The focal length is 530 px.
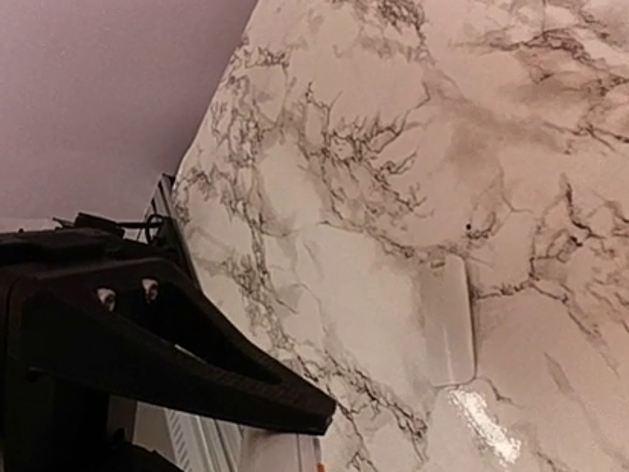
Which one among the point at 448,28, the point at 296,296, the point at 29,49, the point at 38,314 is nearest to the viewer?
the point at 38,314

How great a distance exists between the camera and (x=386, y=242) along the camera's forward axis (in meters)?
0.303

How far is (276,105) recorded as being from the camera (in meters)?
0.482

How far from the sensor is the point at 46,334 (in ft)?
0.352

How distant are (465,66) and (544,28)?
5.5 cm

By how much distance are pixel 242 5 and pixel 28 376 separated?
64.4 cm

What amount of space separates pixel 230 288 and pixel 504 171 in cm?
28.0

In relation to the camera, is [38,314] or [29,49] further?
[29,49]

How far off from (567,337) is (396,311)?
105 mm

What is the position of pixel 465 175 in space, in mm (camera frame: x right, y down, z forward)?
(78, -31, 264)

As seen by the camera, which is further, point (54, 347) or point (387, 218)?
point (387, 218)

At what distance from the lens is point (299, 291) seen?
36.4 cm

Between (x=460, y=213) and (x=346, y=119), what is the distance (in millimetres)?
143

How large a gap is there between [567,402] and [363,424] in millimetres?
122

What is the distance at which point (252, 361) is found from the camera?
13.4 cm

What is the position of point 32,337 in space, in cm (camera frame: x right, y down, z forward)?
(-6.4, 2.3, 10.7)

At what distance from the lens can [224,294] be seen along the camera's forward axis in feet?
1.518

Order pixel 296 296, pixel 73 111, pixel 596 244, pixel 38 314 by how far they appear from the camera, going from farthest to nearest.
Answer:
pixel 73 111
pixel 296 296
pixel 596 244
pixel 38 314

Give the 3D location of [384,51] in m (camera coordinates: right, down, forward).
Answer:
(0.051, -0.130, 0.354)

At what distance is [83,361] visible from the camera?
10.9 cm

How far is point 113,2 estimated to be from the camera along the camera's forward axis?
1.963ft

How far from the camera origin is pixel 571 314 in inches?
7.59

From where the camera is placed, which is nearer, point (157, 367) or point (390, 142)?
point (157, 367)
